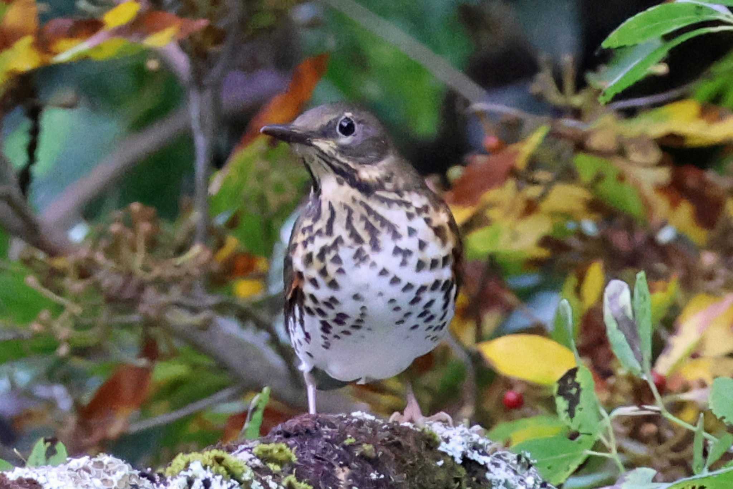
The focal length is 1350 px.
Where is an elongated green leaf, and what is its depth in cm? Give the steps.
Pixel: (644, 318)
Opposite edges: (640, 271), (647, 372)
Apparent size = sqrt((647 - 640)**2 + (372 - 271)**2) = 101 px
Actual size ~ 4.0 cm
Distance from the camera = focal length * actual size / apparent size = 1350 * 4.0 / 101 = 53.5 cm
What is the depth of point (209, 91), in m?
0.778
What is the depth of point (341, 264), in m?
0.637
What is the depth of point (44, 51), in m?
0.676
